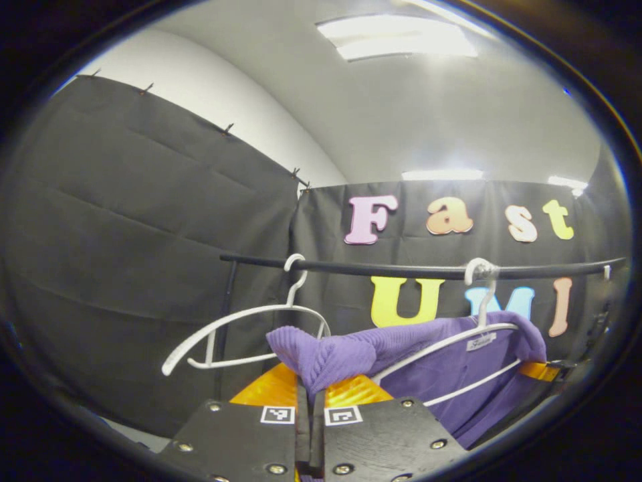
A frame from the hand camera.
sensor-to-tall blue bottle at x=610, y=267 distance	no tall blue bottle in this image
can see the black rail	yes
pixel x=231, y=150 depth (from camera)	107cm
